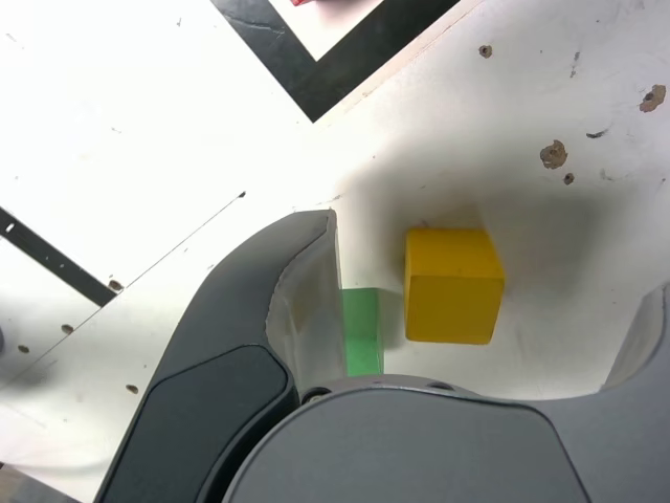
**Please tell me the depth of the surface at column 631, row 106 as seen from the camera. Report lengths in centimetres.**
approximately 16.5 cm

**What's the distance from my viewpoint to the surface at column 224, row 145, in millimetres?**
approximately 193 mm

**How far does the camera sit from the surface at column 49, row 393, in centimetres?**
approximately 32.7 cm

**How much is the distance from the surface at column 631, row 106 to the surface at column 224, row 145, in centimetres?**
approximately 17.6 cm

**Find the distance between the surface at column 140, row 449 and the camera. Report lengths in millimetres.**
approximately 61 mm

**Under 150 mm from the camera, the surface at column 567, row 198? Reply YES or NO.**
NO

